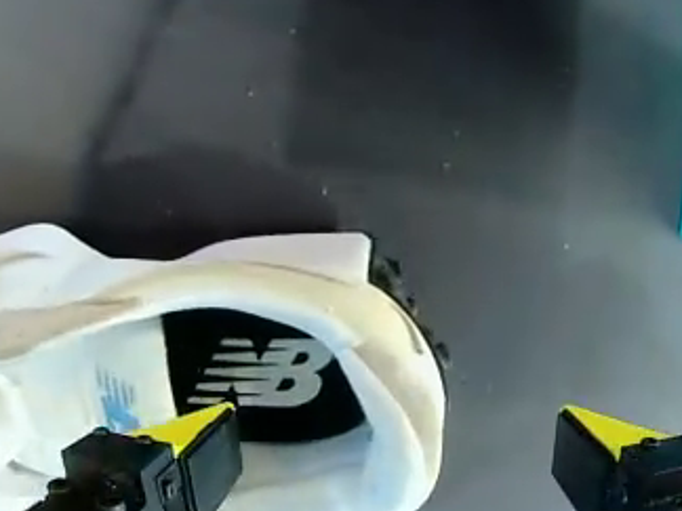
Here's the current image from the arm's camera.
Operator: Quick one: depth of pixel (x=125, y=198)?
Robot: 19.0 cm
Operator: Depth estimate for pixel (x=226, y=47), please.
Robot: 18.6 cm
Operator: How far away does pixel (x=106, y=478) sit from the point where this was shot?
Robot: 6.7 cm
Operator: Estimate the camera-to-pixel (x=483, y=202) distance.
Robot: 21.2 cm
